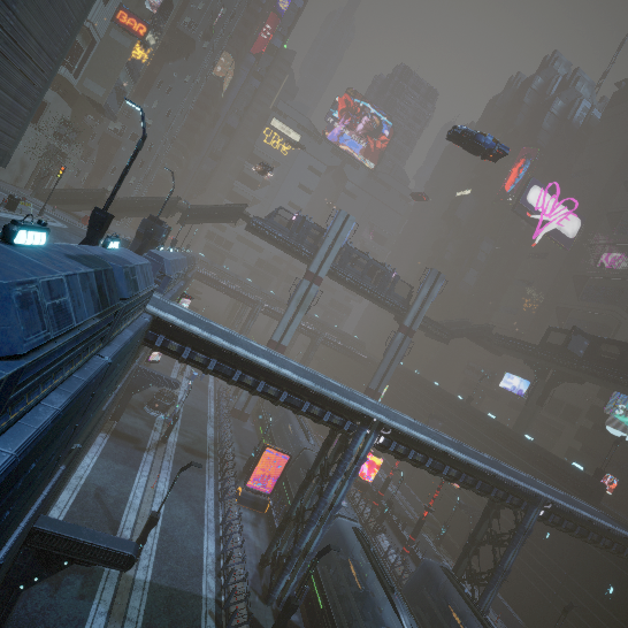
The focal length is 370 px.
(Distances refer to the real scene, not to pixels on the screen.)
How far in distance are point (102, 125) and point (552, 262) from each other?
7916 centimetres

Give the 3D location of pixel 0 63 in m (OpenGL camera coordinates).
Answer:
(-14.21, 11.33, -15.75)

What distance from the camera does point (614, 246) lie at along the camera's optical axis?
60.3 meters

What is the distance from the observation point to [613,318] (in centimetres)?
5618

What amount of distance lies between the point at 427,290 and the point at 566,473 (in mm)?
23181

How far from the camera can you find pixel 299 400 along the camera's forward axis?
762 inches

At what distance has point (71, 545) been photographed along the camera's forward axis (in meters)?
12.5

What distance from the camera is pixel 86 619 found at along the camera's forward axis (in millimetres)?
15218

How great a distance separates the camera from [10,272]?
4868 millimetres

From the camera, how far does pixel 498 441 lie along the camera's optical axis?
150 ft

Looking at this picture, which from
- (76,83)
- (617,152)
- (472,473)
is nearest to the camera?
(472,473)

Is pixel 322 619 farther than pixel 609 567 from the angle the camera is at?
No

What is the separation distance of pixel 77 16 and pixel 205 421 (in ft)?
109

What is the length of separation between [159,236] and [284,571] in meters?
22.8

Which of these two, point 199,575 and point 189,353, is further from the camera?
point 199,575

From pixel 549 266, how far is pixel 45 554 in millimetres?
78726

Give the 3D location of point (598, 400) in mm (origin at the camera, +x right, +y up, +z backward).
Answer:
(41093, -12472, -55373)

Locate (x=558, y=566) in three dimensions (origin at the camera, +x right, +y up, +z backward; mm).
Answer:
(21330, -22067, -33900)

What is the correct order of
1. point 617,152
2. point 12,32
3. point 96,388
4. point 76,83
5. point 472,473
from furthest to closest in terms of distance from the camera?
point 617,152
point 76,83
point 472,473
point 12,32
point 96,388

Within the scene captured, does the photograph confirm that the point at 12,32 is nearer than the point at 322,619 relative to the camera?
Yes

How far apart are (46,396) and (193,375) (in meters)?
28.0

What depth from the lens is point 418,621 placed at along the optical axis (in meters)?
22.9

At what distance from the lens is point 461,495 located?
148ft
